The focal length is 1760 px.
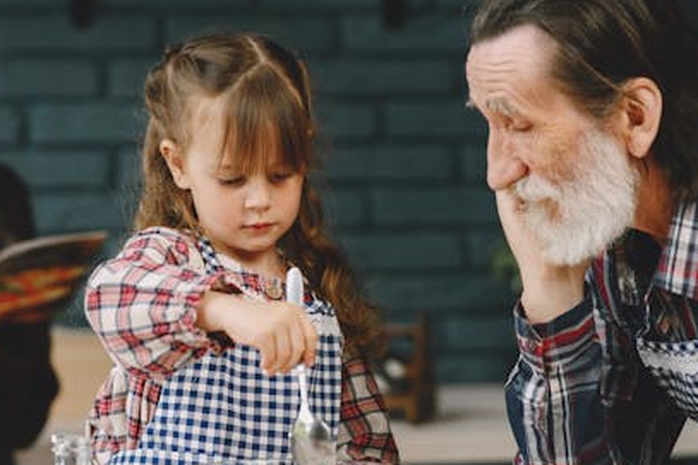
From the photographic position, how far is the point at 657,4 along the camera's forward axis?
204 cm

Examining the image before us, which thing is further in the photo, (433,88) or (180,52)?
(433,88)

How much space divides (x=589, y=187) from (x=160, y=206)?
1.89ft

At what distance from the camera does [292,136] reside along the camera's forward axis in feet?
7.04

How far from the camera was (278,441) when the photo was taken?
218cm

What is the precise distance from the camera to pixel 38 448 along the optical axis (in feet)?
10.7

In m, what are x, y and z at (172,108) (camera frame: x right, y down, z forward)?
(-0.22, -0.16, 2.21)

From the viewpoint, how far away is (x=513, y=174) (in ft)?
6.76

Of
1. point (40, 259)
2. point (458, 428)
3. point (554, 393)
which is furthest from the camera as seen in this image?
point (458, 428)

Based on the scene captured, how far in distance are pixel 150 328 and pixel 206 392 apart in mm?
203

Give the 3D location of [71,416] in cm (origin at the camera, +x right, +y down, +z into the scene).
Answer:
(-54, 36, 342)

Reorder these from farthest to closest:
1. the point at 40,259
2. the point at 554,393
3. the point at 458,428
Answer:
1. the point at 458,428
2. the point at 40,259
3. the point at 554,393

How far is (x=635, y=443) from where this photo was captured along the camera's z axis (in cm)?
218

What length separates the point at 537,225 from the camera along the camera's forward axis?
206 cm

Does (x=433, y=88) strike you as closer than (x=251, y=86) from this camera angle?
No

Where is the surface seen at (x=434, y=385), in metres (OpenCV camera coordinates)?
(0.17, 0.30, 3.46)

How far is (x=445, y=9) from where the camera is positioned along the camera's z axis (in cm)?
392

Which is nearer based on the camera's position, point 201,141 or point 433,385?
point 201,141

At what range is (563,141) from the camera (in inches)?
80.2

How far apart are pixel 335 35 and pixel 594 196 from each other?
6.29 feet

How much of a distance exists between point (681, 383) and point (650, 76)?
0.36 meters

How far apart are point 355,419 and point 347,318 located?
132 millimetres

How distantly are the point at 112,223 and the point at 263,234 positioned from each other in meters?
1.66
